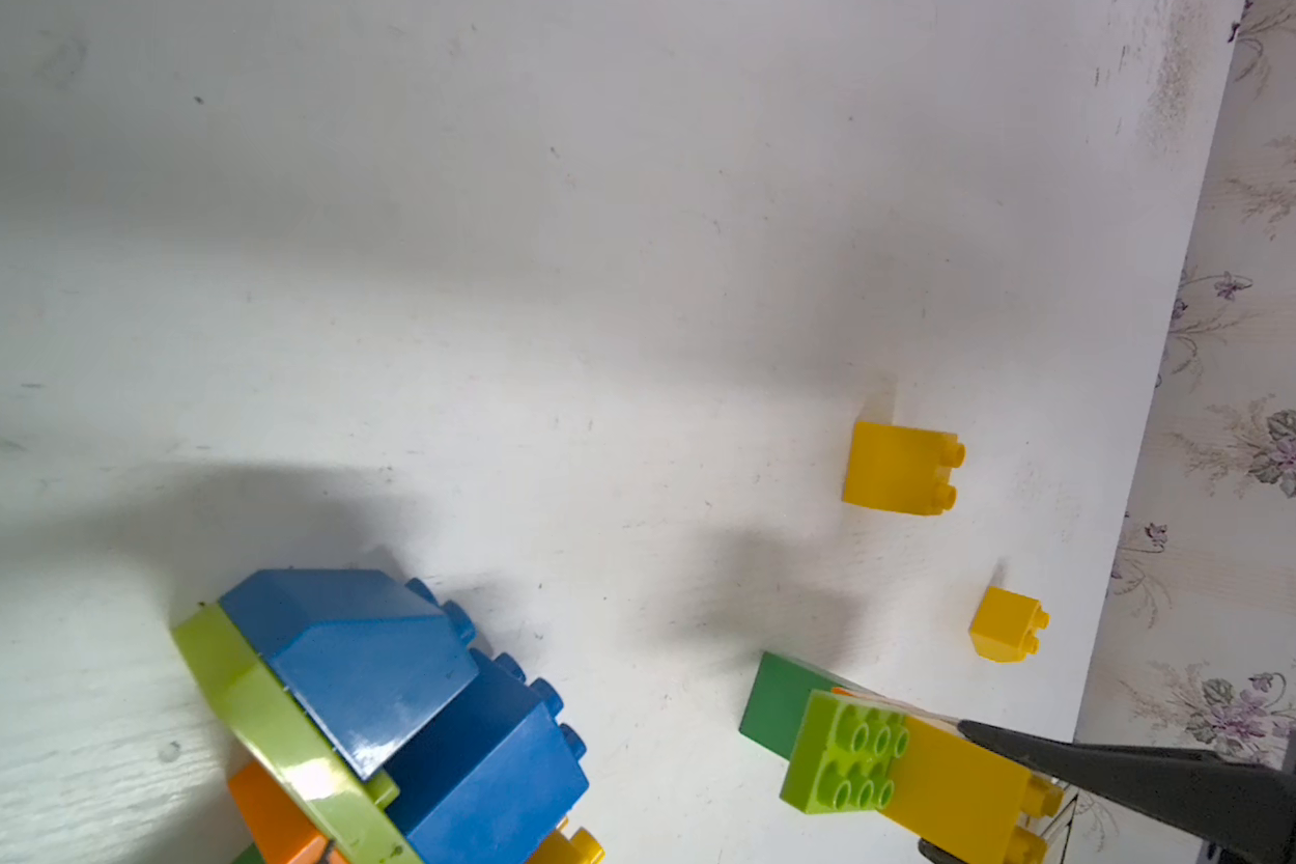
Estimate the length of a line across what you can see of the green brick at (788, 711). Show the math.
Actual span ≈ 3.4 cm
Edge pixels: (773, 752), (806, 666)
Span in pixels = √((806 − 773)² + (752 − 666)²) = 92 px
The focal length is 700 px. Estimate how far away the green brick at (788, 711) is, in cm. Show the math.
Distance = focal length × actual span / span in pixels = 700 × 3.4 / 92 = 25.9 cm
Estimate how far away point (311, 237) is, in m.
0.133
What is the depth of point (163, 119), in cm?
11.5
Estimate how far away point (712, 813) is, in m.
0.271
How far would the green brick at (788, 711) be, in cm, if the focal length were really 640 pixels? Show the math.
Distance = focal length × actual span / span in pixels = 640 × 3.4 / 92 = 23.7 cm
